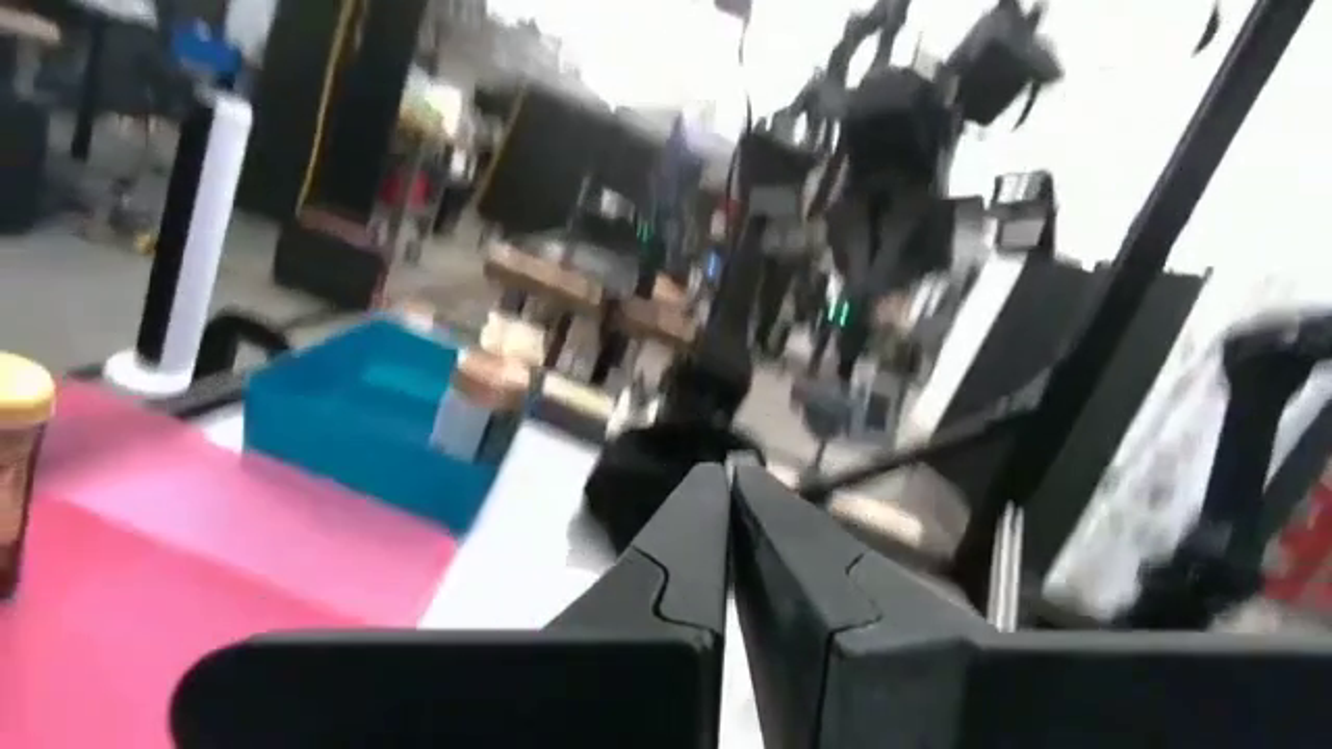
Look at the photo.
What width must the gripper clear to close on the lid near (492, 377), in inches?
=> around 2.1 in
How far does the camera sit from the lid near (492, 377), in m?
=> around 0.507 m
